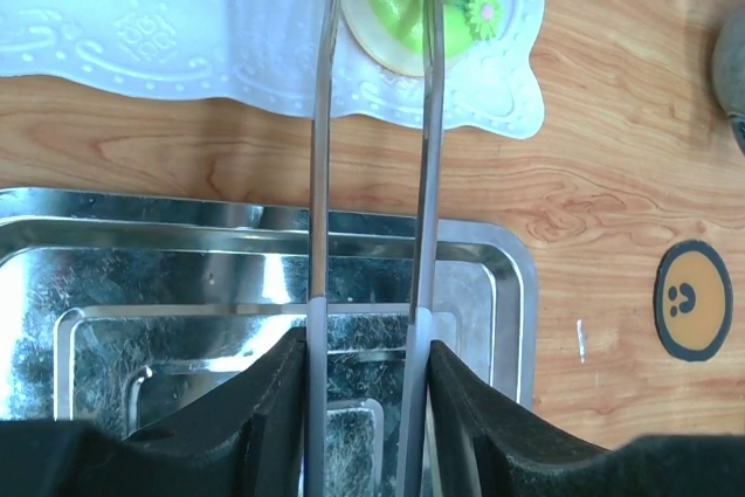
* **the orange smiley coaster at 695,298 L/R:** right
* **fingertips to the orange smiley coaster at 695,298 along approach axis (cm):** 13.9
